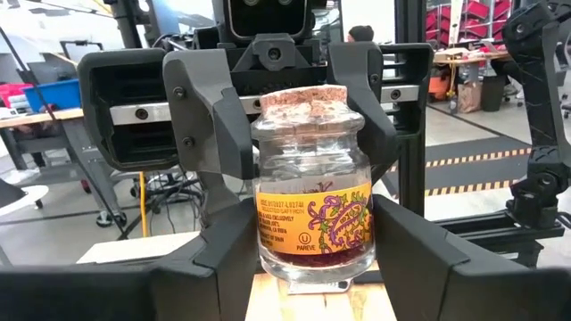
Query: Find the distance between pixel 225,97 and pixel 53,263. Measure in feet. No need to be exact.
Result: 9
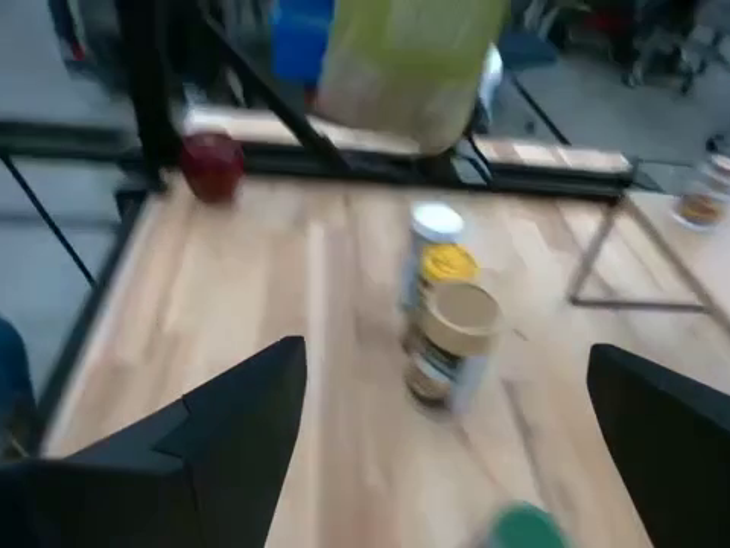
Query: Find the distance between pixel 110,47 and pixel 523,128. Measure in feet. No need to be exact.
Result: 7
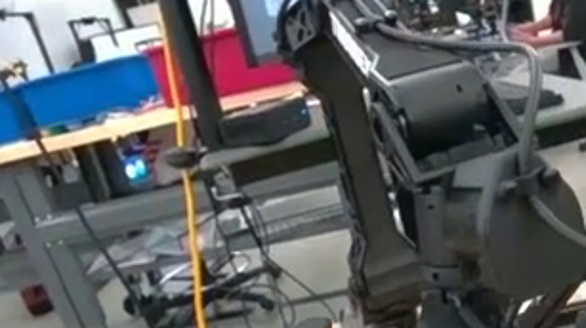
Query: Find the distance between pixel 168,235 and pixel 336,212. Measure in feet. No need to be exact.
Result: 3
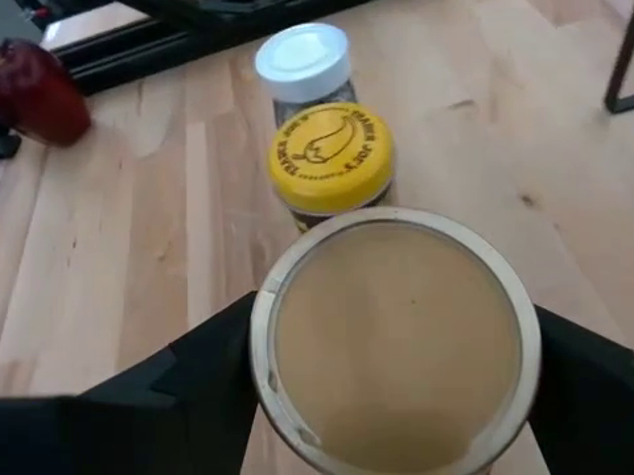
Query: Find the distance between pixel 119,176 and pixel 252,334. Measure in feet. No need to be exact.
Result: 1
